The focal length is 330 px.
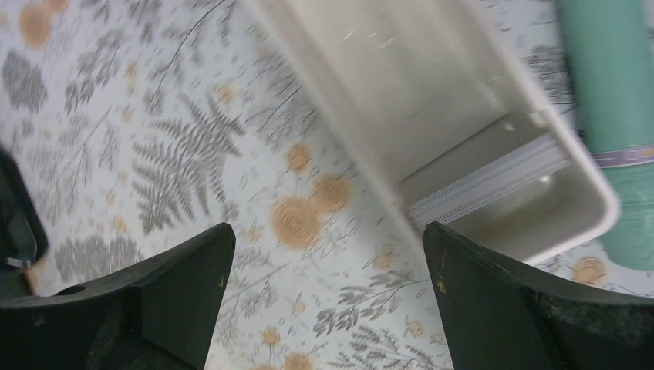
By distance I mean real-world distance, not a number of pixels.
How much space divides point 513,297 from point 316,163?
0.656 ft

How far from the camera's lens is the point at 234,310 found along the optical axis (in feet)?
1.040

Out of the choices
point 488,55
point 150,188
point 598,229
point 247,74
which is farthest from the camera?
point 150,188

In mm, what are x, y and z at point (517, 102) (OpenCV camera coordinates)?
(117, -54, 207)

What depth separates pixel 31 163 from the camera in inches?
13.90

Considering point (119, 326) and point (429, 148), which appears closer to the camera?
point (119, 326)

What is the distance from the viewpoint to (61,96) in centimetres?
32.3

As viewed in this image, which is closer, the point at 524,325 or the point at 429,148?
the point at 524,325

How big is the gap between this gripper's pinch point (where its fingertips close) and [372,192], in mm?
112

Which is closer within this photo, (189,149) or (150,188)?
(189,149)

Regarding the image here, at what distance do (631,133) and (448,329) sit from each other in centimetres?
14.9

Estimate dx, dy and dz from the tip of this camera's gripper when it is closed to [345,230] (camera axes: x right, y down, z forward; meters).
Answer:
(0.013, 0.015, 0.119)

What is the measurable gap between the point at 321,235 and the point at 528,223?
0.489ft

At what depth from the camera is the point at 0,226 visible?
14.02 inches

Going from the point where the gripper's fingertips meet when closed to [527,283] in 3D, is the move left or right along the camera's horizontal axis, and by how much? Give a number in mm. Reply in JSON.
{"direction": "right", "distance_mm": 47}

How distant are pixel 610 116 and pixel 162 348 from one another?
0.230 meters

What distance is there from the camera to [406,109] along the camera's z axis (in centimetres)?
23.4

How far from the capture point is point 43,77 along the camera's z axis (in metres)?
0.324

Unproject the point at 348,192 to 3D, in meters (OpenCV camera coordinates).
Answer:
(0.014, 0.003, 0.261)

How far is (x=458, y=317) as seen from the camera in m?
0.109

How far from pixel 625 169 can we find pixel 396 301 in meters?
0.173

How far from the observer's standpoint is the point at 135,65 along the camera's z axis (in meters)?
0.291

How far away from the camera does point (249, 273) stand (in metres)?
0.303

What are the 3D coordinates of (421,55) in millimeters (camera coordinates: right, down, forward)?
(62, -90, 224)

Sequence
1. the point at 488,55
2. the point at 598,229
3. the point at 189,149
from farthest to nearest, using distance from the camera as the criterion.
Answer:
the point at 189,149 → the point at 488,55 → the point at 598,229

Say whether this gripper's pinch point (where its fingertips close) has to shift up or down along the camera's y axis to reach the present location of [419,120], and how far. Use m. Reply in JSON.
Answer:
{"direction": "up", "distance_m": 0.066}

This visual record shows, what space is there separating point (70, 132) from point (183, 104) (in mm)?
140
